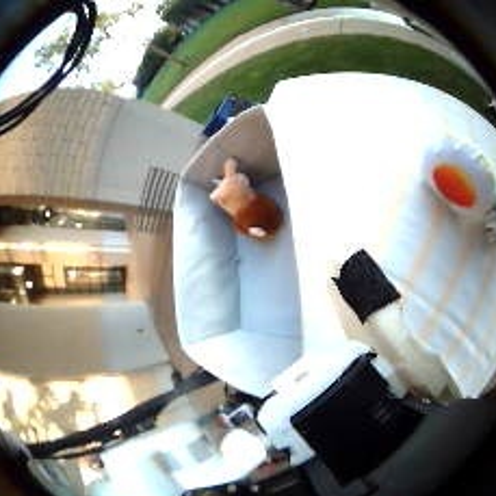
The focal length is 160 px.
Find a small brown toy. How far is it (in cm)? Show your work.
Position in the image: (256, 213)
Edges: (224, 180), (272, 233)
Span in the image = sqrt((272 - 224)^2 + (233 - 180)^2) = 72 px
True span ≈ 13.0 cm
Depth = focal length * true span / span in the image = 160 * 13.0 / 72 = 28.9 cm
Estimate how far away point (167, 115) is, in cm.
95.2
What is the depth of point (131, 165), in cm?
97.7
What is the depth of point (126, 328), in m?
2.999
